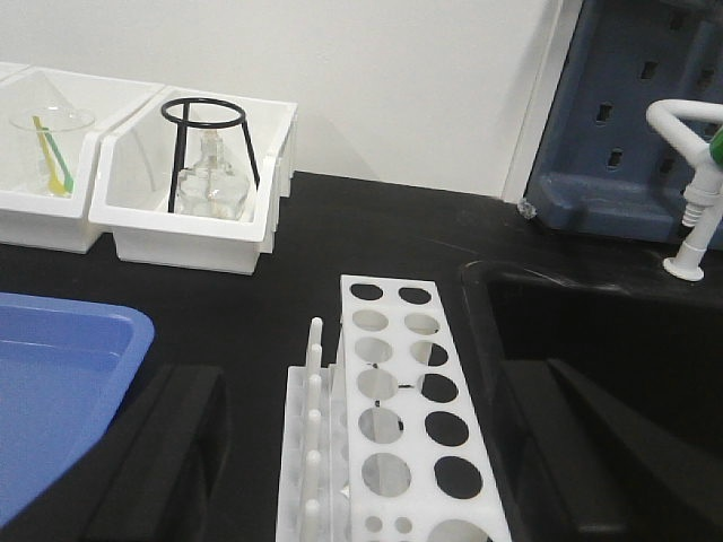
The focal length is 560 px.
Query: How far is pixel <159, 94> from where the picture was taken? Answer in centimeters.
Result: 63.5 cm
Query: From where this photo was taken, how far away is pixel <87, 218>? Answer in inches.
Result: 20.6 in
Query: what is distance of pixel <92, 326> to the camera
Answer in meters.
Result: 0.423 m
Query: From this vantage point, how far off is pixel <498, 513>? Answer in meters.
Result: 0.251 m
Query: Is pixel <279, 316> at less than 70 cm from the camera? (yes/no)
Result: Yes
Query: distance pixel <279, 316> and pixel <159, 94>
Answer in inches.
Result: 12.3 in
